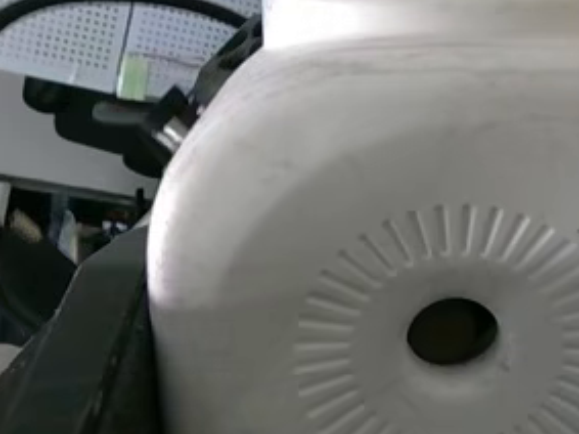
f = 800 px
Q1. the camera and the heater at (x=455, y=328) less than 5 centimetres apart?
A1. No.

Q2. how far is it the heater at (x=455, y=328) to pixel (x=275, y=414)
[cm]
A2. About 1.8 centimetres.

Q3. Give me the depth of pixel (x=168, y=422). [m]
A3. About 0.077 metres.

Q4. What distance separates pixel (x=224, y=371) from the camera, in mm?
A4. About 72 millimetres.

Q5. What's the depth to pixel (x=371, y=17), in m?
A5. About 0.071 metres.

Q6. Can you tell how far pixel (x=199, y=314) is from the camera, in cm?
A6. About 7.1 centimetres.

